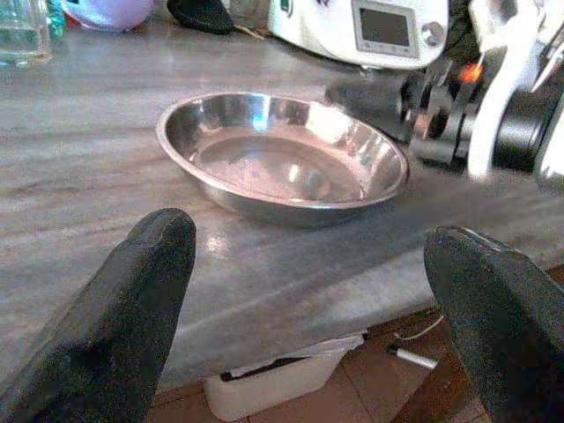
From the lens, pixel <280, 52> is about 55 centimetres away.
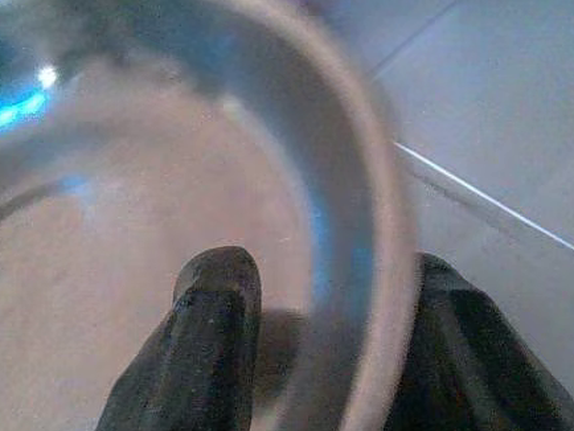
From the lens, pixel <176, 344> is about 7 centimetres away.
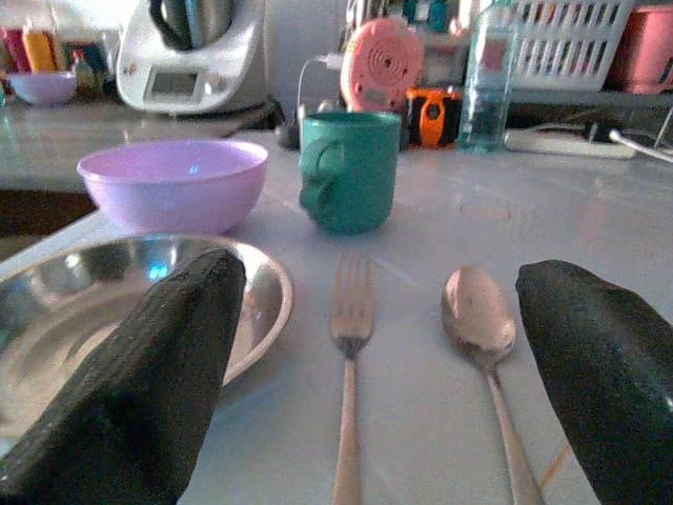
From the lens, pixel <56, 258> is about 24 centimetres away.
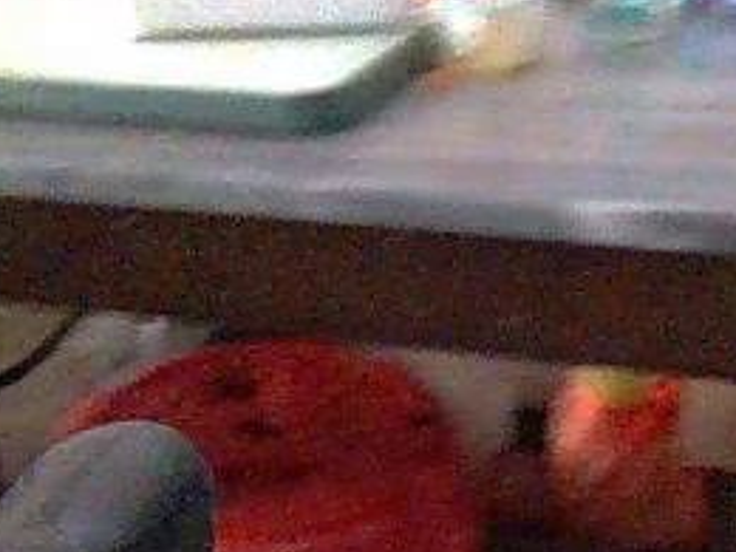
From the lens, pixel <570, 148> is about 55 centimetres away.
